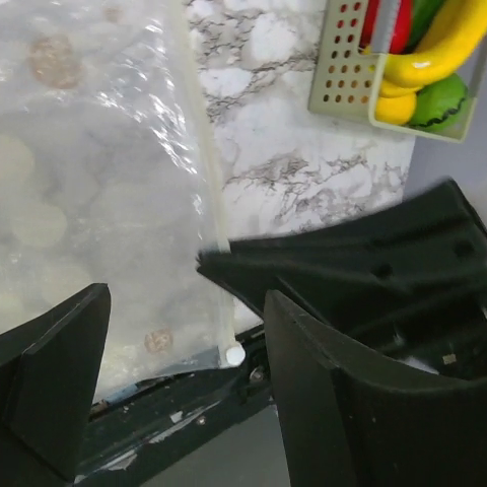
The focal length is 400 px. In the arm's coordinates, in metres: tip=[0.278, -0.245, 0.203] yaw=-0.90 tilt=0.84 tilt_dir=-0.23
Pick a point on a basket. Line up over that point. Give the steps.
Basket: pixel (347, 78)
Going straight down, the gripper lands at: (16, 200)
Error right in the picture: about 0.326 m
Error up in the picture: about 0.080 m
Picture right, in the arm's axes = (cos(yaw), sin(yaw)) = (cos(-0.90), sin(-0.90)) = (0.622, -0.783)
Picture up, in the arm's axes = (-sin(yaw), cos(yaw)) = (0.783, 0.622)
Move = error right * picture right + error up * picture up = 0.326 * (0.622, -0.783) + 0.080 * (0.783, 0.622) = (0.265, -0.205) m
Goal = tip + move = (0.278, -0.245) + (0.265, -0.205) = (0.543, -0.450) m
Length of the move = sqrt(0.265^2 + (-0.205)^2) = 0.335 m
Lined up before the move (within 0.02 m)? 0.335 >= 0.02, so no
